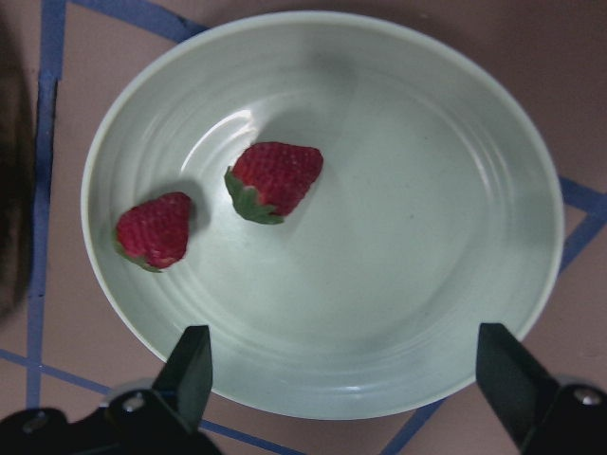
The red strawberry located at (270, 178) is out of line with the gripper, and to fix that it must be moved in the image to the right.
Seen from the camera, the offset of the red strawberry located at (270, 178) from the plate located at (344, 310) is 3.2 cm left, 6.0 cm up and 6.0 cm back.
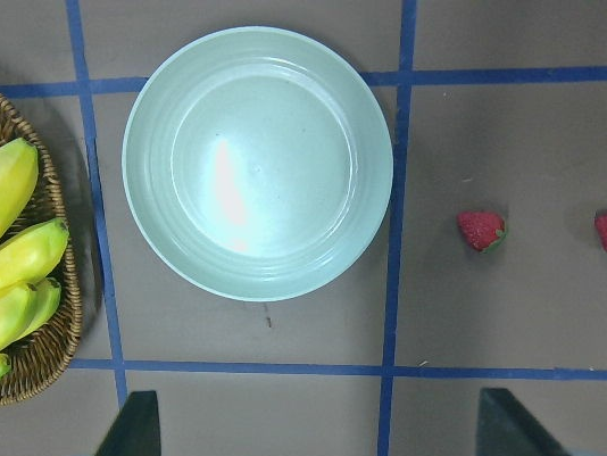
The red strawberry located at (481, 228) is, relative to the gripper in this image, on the right.
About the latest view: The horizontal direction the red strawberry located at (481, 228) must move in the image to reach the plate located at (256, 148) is left.
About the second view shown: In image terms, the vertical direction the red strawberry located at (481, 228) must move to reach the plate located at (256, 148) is up.
